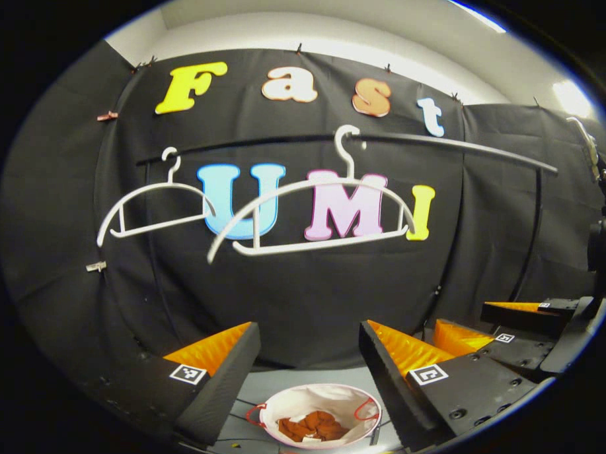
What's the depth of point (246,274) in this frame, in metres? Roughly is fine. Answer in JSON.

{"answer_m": 0.83}

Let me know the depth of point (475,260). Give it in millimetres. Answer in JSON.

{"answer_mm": 923}

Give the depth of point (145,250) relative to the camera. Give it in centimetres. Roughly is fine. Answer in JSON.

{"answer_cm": 72}

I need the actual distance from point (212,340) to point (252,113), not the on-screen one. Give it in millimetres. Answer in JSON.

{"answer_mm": 859}

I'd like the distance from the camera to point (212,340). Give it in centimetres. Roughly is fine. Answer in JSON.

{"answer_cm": 11}

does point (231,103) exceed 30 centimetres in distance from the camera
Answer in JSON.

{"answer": true}

